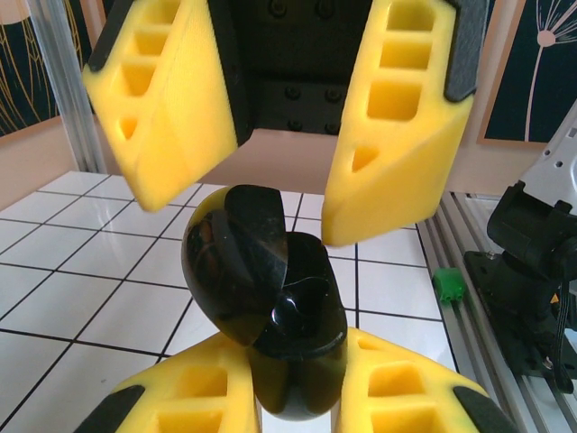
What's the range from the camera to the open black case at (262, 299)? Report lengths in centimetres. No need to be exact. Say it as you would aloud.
six centimetres
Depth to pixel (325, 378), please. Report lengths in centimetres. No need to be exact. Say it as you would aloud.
seven centimetres
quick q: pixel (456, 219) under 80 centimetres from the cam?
yes
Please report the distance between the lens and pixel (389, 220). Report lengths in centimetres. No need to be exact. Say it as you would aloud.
eight centimetres
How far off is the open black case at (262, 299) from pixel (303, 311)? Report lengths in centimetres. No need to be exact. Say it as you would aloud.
two centimetres
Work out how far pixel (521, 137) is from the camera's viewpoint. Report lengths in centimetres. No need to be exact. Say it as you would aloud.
sixty-four centimetres
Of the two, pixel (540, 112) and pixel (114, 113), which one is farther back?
pixel (540, 112)
